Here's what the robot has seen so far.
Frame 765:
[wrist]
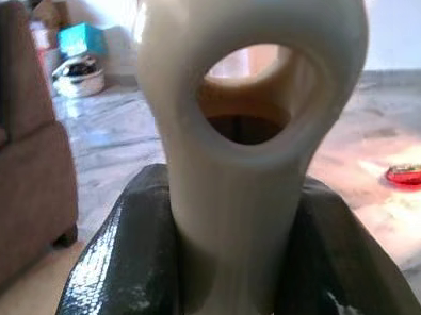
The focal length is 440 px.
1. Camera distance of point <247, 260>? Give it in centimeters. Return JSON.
{"value_cm": 7.1}
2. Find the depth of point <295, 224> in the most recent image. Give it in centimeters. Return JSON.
{"value_cm": 7.8}
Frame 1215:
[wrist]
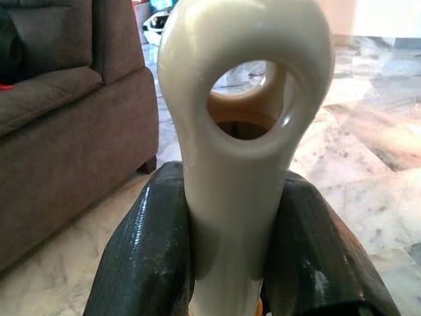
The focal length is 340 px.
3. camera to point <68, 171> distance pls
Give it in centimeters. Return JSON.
{"value_cm": 96.9}
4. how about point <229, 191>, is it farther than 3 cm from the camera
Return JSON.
{"value": true}
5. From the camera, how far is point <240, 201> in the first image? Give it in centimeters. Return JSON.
{"value_cm": 6.4}
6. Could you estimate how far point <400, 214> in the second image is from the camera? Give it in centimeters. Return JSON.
{"value_cm": 107.1}
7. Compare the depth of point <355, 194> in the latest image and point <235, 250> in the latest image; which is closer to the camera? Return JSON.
{"value": "point <235, 250> in the latest image"}
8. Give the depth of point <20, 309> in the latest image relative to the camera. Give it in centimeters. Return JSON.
{"value_cm": 91.7}
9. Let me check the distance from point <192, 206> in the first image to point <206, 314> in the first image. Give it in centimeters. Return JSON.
{"value_cm": 2.5}
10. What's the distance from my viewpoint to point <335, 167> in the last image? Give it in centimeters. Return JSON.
{"value_cm": 130.1}
